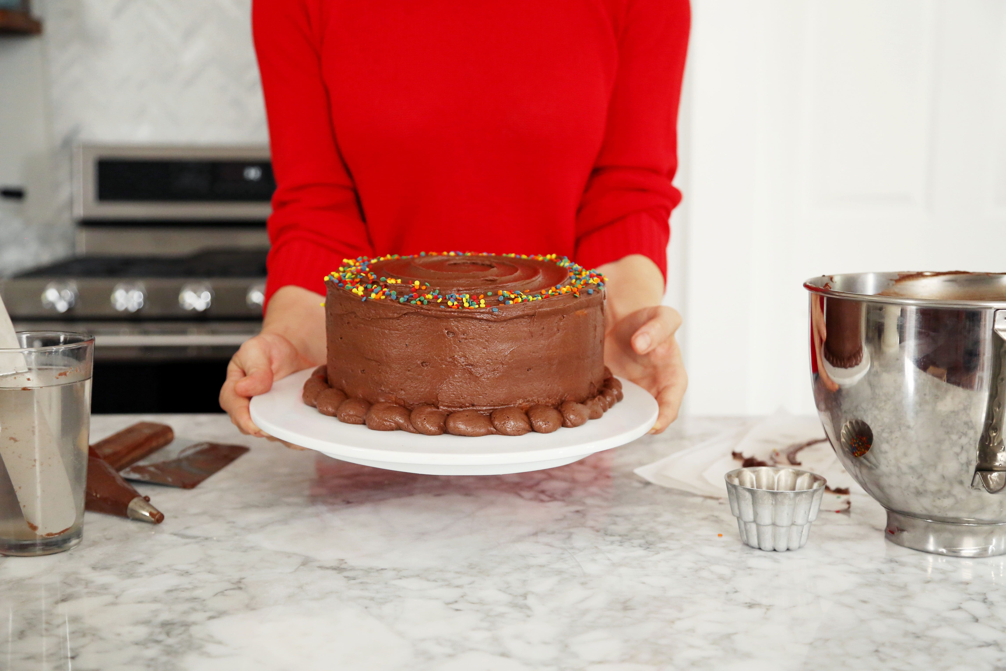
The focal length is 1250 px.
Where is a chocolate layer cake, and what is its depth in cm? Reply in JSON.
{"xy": [464, 346], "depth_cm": 98.7}
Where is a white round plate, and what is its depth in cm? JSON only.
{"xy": [448, 448], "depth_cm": 90.8}
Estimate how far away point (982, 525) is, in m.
0.86
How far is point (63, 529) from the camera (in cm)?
87.9
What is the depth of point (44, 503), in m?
0.87
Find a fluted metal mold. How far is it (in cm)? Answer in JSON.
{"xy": [775, 505], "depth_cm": 87.2}
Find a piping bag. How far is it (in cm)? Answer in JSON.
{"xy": [116, 493], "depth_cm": 93.4}
